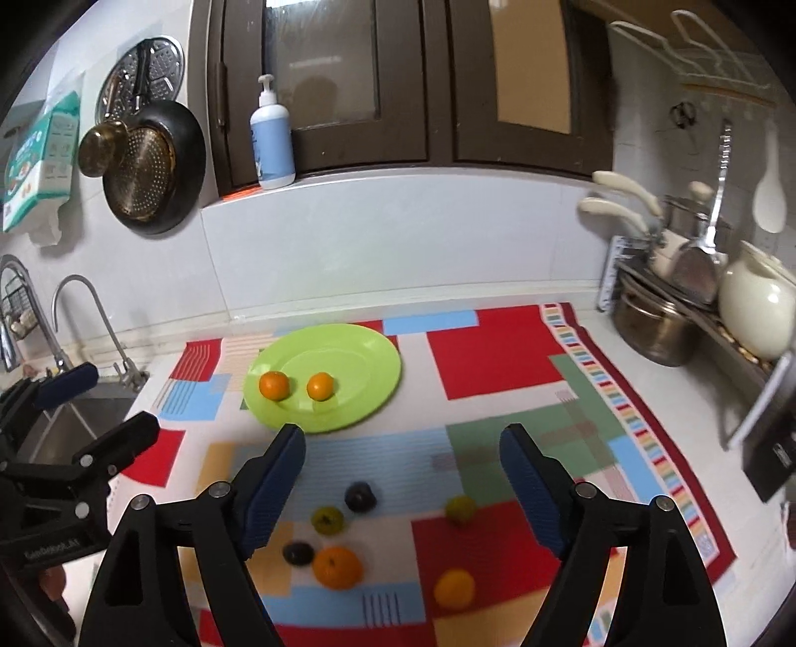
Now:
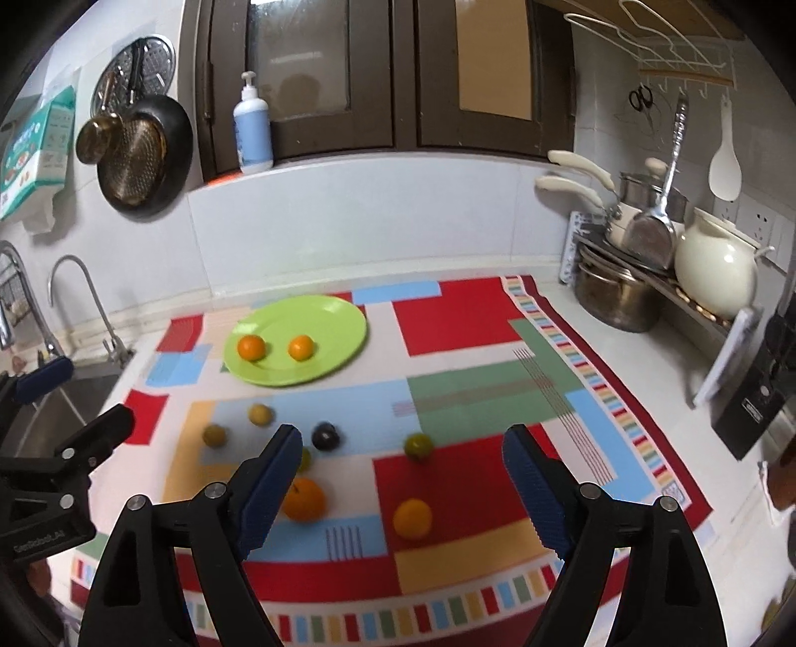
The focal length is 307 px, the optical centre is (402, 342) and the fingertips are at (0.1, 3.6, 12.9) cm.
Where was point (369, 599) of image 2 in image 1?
out of view
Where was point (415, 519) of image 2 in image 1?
[458, 590]
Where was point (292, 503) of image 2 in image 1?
[327, 573]
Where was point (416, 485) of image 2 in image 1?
[458, 551]
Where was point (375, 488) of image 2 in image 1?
[414, 552]
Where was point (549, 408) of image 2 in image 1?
[593, 460]
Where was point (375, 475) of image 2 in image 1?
[414, 538]
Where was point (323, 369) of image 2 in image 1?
[356, 413]
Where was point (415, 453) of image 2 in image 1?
[456, 517]
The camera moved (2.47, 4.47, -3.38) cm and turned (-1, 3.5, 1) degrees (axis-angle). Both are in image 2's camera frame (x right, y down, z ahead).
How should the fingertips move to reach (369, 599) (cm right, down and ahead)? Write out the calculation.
Match in image 1: out of view, so can't triangulate
Depth by eye ≈ 17.1 cm
Right of the camera ≈ -2.5 cm
Down from the camera ≈ 19.5 cm
From the fingertips = (right, down, depth) − fingertips = (-2.5, 19.5, 17.1) − (0.1, 3.6, 12.9) = (-2.6, 15.9, 4.2) cm
Would closing now pinch that exact spot? no
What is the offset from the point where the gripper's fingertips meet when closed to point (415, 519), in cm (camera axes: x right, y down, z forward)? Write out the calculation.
Match in image 1: (458, 590)
Lens distortion: too large to triangulate
Depth by eye ≈ 20.8 cm
Right of the camera ≈ 1.0 cm
Down from the camera ≈ 13.6 cm
From the fingertips = (right, down, depth) − fingertips = (1.0, 13.6, 20.8) − (0.1, 3.6, 12.9) = (0.9, 10.0, 7.9) cm
Would closing now pinch that exact spot? no
